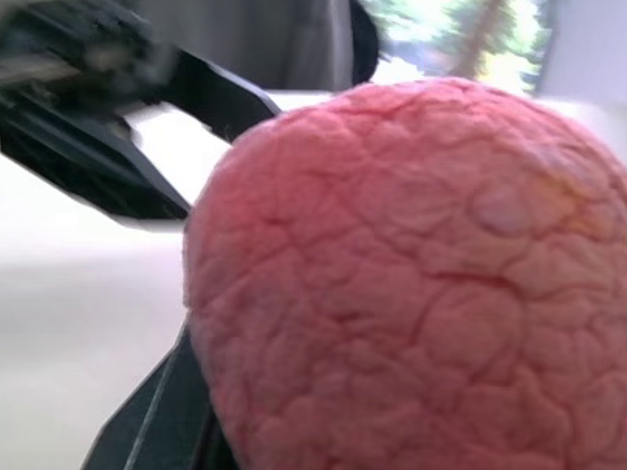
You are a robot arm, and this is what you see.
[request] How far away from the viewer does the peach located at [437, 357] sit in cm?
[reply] around 5.3 centimeters
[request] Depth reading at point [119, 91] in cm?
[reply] around 20.6 centimeters
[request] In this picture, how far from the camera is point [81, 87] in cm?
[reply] around 19.5 centimeters
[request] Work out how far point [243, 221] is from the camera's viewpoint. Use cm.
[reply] around 6.1 centimeters
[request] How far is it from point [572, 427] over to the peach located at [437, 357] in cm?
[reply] around 1.4 centimeters
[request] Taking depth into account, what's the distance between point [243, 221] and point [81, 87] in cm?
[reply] around 15.5 centimeters
